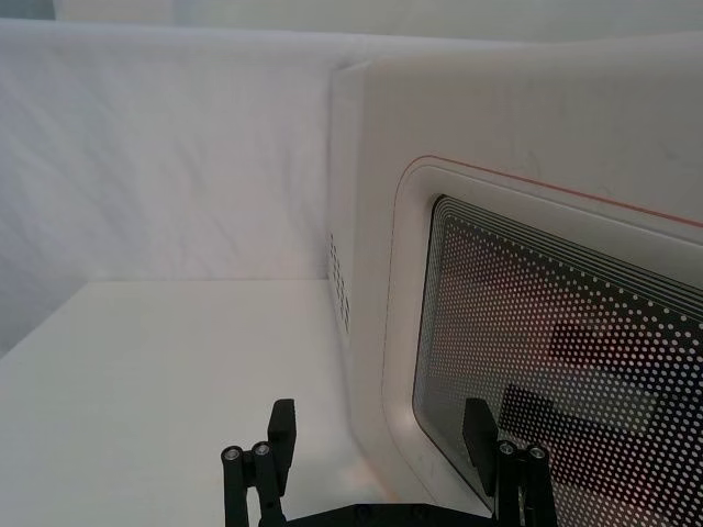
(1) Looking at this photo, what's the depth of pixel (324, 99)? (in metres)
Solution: 0.492
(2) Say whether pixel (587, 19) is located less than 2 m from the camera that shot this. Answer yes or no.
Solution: Yes
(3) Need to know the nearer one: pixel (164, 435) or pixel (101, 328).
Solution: pixel (164, 435)
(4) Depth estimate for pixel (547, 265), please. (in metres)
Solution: 0.146
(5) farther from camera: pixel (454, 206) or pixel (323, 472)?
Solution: pixel (323, 472)
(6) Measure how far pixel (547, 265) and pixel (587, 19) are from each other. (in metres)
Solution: 0.652
